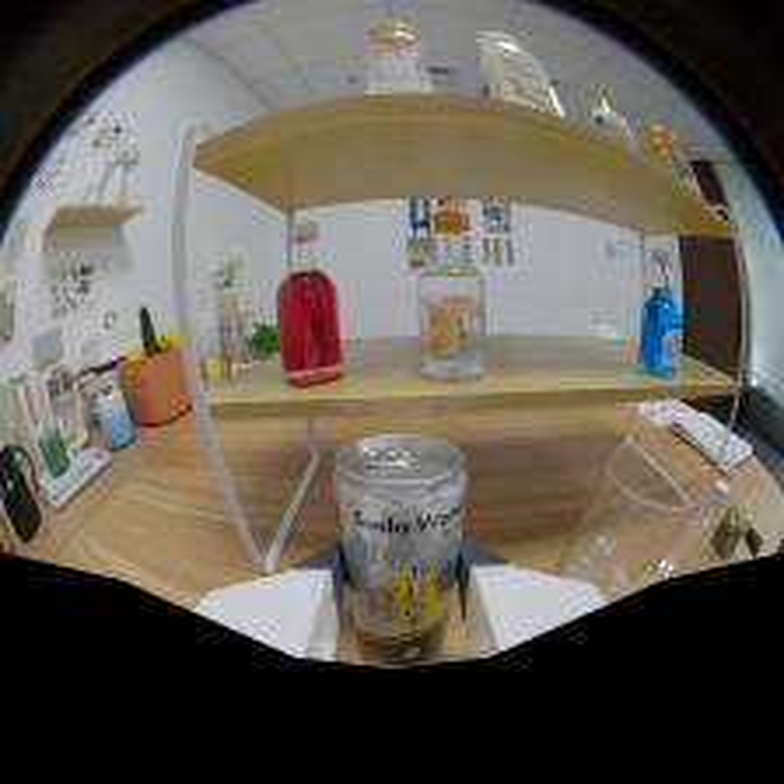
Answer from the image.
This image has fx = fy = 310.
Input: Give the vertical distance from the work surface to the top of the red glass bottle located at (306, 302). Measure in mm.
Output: ~250 mm.
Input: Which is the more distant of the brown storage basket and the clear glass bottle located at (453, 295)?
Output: The brown storage basket.
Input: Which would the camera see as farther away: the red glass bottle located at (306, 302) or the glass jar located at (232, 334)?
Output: The glass jar.
